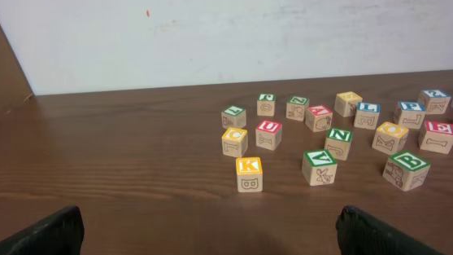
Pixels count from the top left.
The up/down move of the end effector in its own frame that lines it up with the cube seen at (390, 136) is 8.7 cm down.
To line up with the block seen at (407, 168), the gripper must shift right.
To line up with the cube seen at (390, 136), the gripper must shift right.
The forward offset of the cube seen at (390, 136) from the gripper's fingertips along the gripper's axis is 22.9 cm.
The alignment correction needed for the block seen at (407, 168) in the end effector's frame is 21.9 cm to the right and 9.4 cm down.
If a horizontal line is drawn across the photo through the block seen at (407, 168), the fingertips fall below it.
